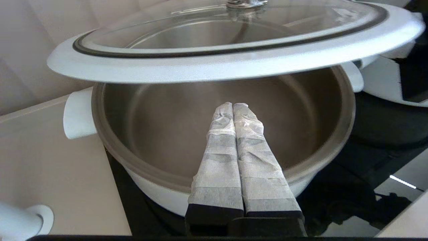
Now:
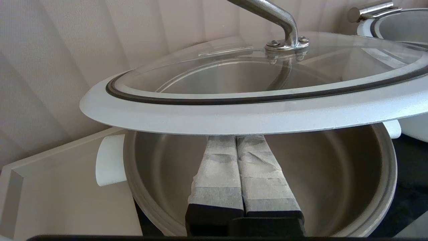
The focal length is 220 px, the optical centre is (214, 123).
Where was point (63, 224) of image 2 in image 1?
[35, 181]
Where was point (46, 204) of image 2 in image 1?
[16, 164]
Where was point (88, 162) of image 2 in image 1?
[59, 124]
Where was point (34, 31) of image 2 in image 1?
out of view
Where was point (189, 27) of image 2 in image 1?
out of view
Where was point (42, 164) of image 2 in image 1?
[8, 126]
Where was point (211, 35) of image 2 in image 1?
out of view
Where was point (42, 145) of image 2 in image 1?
[7, 108]
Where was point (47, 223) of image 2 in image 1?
[18, 181]
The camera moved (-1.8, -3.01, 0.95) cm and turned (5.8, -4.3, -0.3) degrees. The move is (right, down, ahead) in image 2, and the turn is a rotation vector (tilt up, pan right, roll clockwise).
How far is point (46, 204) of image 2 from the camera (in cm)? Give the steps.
Same point in image 1: (16, 164)
Lens distortion: small
Without the rotation = (16, 164) rotated by (-5.8, 4.3, 0.3) degrees = (40, 183)
Disparity in y = 183 - 204 = -21 px
Pixels from centre = 183 - 123 = 60 px
Depth = (focal length * move down - pixels from centre * move ahead) / disparity = (220 * (-3.01) - 60 * 0.95) / (-21) = (-662.2 - 57) / (-21) = -719.2 / (-21) = 34.2 cm
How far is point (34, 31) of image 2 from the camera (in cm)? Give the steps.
Same point in image 1: out of view, so can't triangulate
Depth ~ 32.3 cm
